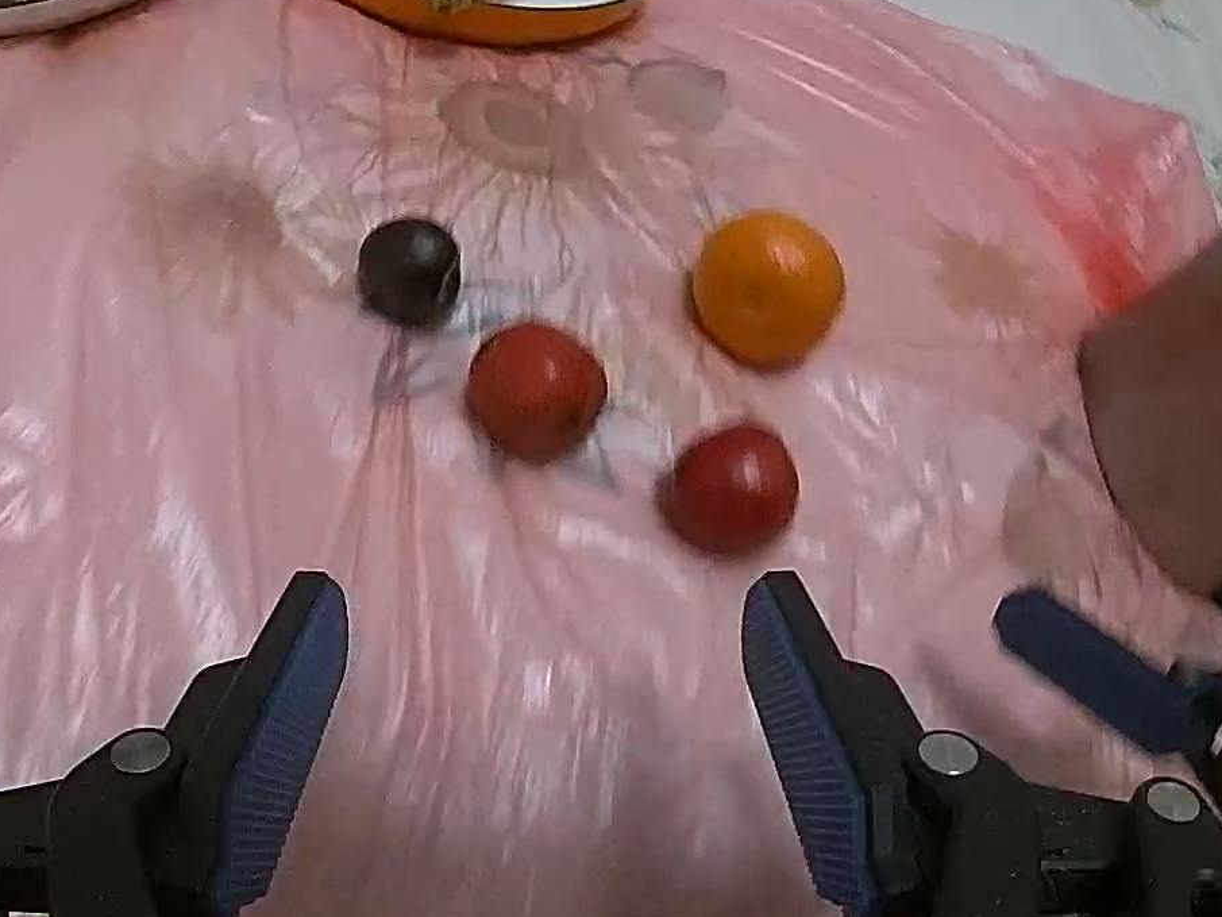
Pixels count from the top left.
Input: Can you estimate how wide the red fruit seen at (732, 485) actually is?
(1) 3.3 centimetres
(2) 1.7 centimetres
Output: 1
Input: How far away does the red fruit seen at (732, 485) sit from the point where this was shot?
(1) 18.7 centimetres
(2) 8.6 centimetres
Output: 1
